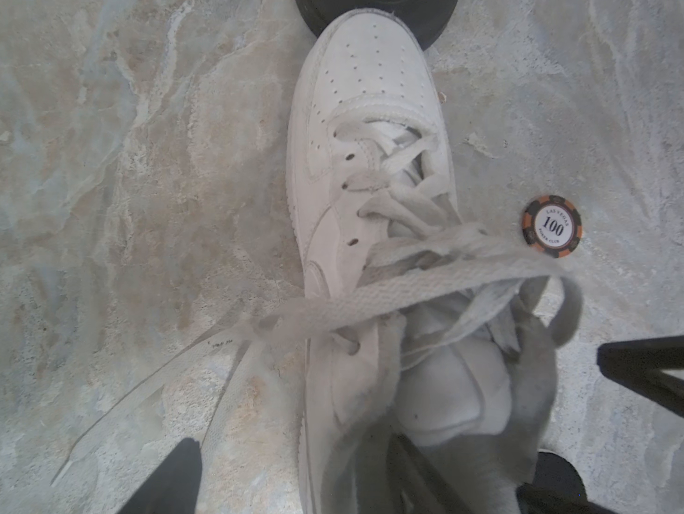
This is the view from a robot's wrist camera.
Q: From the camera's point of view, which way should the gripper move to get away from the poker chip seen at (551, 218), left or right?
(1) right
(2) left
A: (2) left
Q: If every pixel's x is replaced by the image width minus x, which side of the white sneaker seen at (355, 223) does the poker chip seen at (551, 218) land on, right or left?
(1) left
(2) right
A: (1) left
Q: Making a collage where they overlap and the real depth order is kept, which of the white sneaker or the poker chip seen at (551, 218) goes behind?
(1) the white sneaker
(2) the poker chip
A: (2) the poker chip
